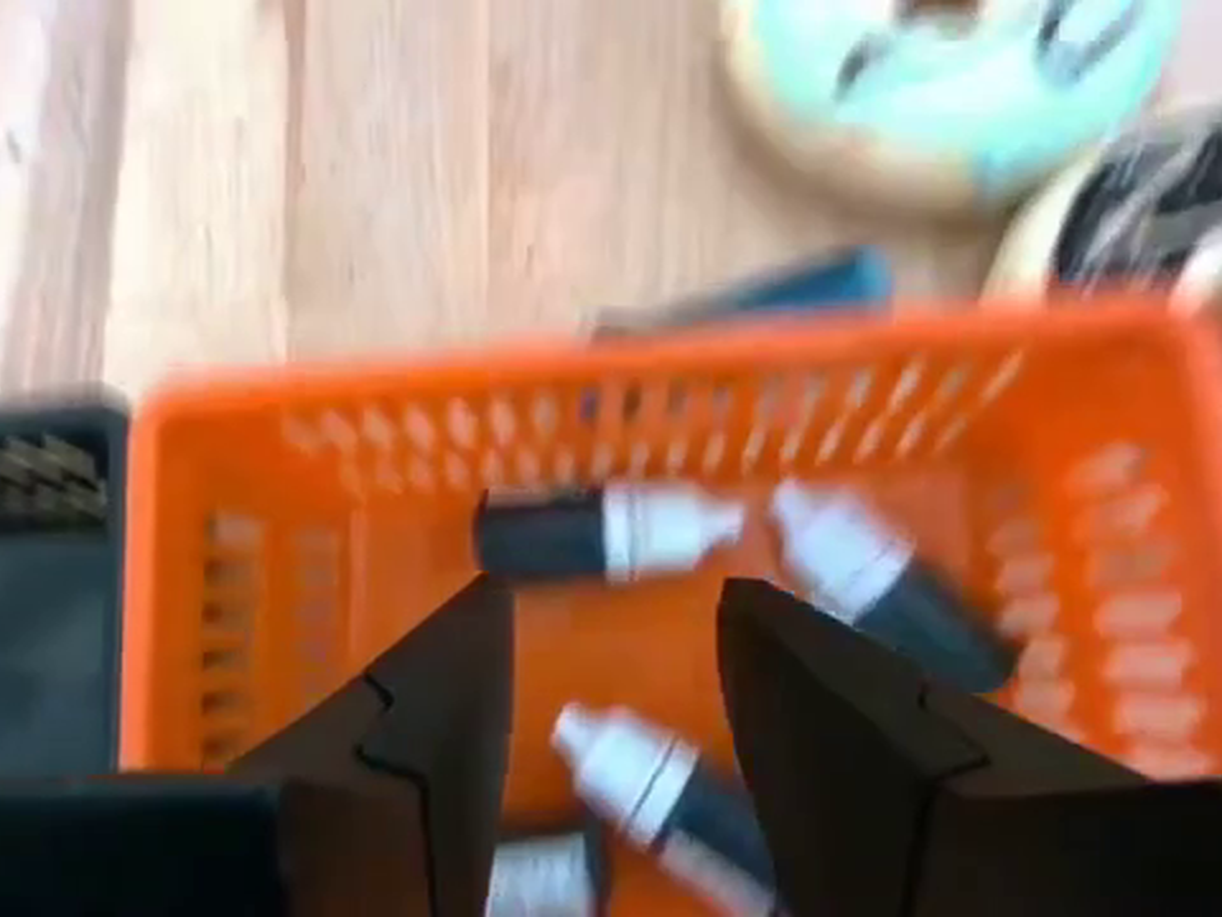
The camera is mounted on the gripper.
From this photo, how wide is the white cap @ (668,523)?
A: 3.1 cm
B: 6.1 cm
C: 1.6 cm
C
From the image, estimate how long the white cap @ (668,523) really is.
2.6 cm.
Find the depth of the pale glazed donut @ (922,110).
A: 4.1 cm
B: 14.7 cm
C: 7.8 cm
B
